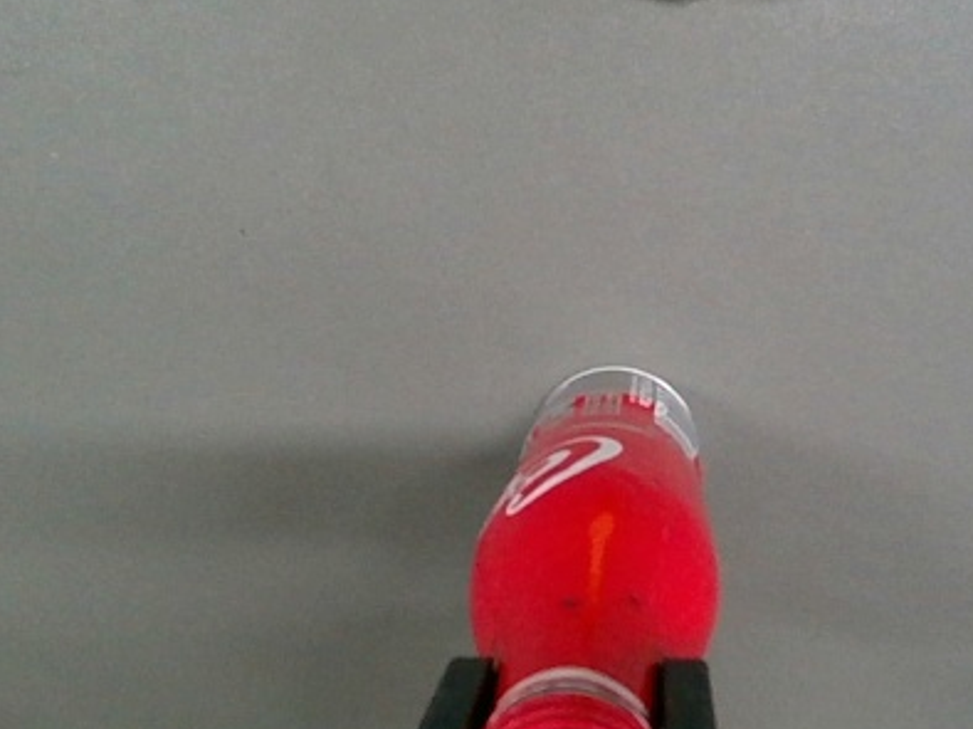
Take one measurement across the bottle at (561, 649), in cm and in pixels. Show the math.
True size ~ 3.7 cm
Edge pixels: (477, 646), (699, 655)
Size in the image = sqrt((699 - 477)**2 + (655 - 646)**2) = 222 px
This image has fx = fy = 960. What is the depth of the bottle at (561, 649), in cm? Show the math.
Depth = focal length * true size / size in the image = 960 * 3.7 / 222 = 16.0 cm
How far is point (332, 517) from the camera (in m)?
0.31
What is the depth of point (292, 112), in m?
0.28
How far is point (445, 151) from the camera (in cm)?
28.4
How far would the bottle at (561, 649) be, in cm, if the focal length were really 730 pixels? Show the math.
Depth = focal length * true size / size in the image = 730 * 3.7 / 222 = 12.2 cm
